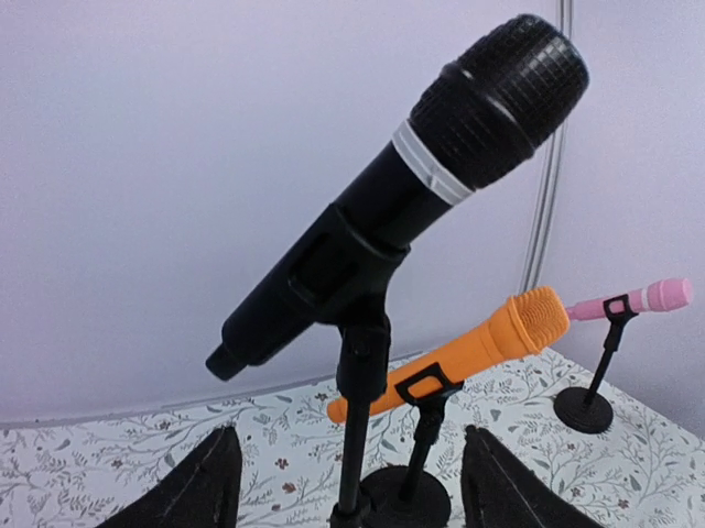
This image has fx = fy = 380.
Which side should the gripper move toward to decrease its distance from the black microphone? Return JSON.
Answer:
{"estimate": "right"}
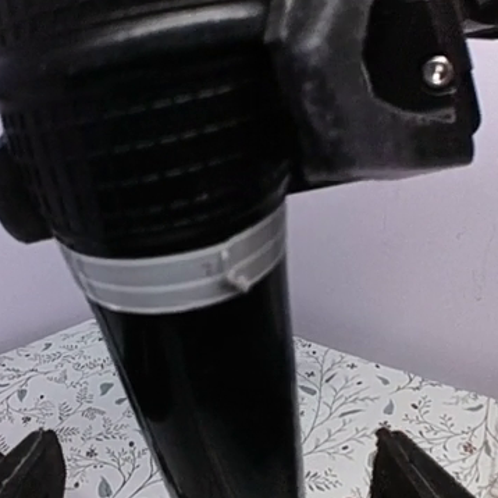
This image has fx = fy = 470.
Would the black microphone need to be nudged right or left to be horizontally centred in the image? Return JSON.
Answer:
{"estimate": "right"}
